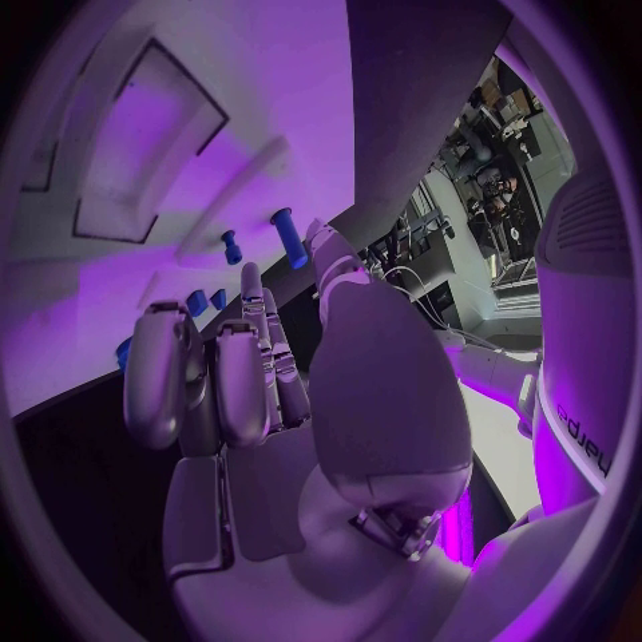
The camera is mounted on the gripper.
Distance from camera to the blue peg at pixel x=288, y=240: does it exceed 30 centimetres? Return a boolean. false
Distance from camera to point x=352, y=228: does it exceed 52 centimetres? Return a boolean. false
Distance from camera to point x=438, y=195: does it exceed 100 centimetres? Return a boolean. true
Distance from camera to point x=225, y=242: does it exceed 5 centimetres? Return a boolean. true
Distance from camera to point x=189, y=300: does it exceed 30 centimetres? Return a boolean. false
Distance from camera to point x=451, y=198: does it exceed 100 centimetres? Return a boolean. true
